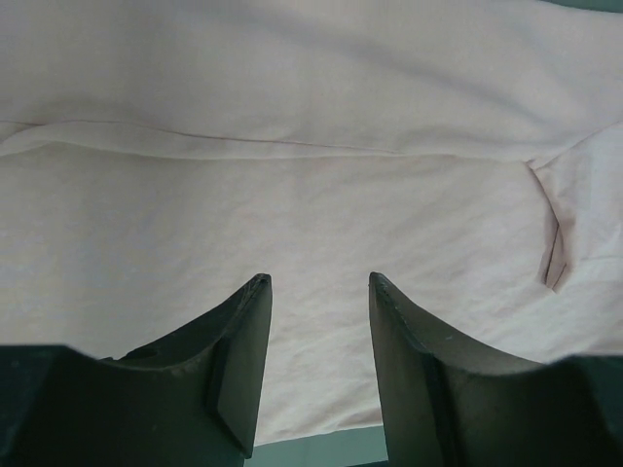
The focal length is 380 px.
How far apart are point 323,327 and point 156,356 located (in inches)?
9.29

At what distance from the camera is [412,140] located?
10.47 inches

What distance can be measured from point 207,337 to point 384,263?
0.223 m

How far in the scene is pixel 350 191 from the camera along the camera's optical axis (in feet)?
0.876

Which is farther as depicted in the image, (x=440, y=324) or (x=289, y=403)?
(x=289, y=403)

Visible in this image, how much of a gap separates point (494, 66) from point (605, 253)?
8.82 inches

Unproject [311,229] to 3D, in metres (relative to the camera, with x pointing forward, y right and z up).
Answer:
(0.269, -0.003, 0.004)

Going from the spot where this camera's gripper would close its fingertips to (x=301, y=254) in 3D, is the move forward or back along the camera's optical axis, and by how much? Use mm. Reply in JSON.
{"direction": "forward", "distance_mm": 124}

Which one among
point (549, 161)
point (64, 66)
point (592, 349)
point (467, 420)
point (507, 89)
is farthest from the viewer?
point (592, 349)

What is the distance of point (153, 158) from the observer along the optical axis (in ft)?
0.740

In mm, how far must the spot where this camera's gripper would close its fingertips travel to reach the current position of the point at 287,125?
128

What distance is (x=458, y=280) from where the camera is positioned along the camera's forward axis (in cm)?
32.0

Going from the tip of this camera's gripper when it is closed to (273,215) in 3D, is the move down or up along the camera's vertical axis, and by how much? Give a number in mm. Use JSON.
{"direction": "up", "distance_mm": 32}

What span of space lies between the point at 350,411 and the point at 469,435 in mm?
307

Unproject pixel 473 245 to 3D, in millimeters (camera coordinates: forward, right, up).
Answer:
(313, 130, -9)

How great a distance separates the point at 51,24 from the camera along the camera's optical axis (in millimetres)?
190

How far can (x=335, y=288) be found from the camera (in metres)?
0.290

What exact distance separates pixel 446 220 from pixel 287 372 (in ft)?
0.571

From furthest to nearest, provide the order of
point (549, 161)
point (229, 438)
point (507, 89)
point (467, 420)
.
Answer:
point (549, 161)
point (507, 89)
point (229, 438)
point (467, 420)

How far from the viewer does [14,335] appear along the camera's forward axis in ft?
0.779

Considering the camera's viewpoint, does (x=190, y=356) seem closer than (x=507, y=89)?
Yes

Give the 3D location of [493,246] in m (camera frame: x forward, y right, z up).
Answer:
(0.318, 0.148, -0.010)

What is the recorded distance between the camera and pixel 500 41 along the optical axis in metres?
0.257

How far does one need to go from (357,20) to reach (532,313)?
0.994 ft

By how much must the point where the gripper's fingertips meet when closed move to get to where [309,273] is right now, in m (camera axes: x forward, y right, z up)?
(0.131, -0.006, -0.010)

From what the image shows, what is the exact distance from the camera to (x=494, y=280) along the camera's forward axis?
0.331 meters

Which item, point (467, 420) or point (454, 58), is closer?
point (467, 420)
